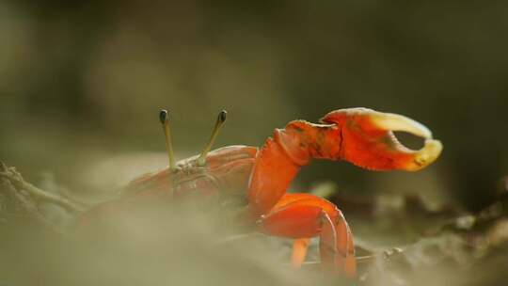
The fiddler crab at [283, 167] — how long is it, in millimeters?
50 mm
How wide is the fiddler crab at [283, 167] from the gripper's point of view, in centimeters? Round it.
2 cm
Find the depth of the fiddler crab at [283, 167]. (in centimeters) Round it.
16 cm
